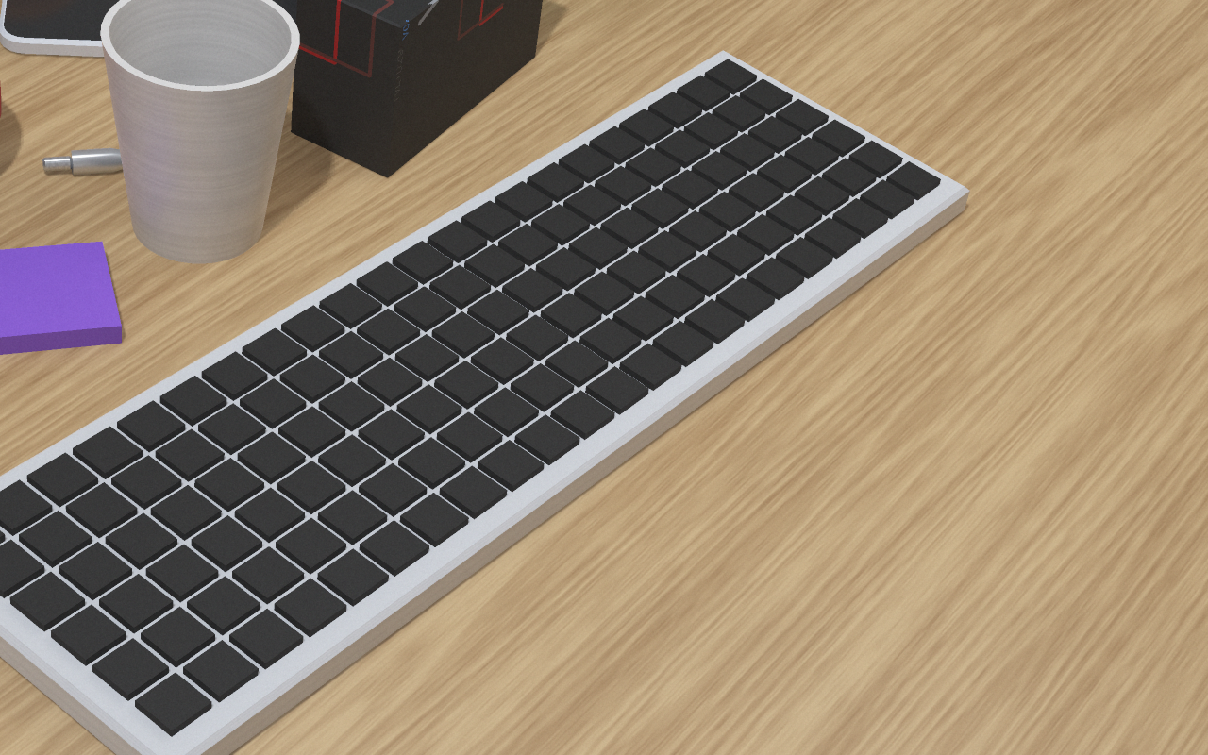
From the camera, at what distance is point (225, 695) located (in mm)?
699

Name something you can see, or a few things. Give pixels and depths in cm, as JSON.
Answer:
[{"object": "cup", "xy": [199, 132], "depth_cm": 82.2}, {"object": "keyboard", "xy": [434, 407], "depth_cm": 80.5}]

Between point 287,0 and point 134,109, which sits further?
point 287,0

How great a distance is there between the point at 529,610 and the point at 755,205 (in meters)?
0.228

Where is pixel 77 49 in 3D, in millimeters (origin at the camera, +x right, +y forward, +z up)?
(-217, 957, 135)

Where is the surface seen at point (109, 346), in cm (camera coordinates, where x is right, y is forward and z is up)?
(-17.7, 83.1, 1.1)

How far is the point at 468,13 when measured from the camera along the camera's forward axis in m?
0.926

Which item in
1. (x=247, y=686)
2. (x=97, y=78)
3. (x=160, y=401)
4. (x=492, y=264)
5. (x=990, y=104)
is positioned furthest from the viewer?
(x=990, y=104)

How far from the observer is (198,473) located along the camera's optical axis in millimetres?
768

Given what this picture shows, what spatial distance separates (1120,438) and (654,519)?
0.617 feet

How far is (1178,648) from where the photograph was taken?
0.787 metres

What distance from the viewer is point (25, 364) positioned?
0.819 m

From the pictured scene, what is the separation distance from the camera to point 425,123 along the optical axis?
3.064 ft

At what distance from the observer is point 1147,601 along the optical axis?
803 millimetres

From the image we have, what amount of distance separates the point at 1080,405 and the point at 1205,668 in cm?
13.1

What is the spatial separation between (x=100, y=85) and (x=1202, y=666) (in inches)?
19.30

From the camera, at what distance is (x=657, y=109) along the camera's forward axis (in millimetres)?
957

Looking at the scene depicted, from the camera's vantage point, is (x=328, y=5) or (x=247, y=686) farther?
(x=328, y=5)
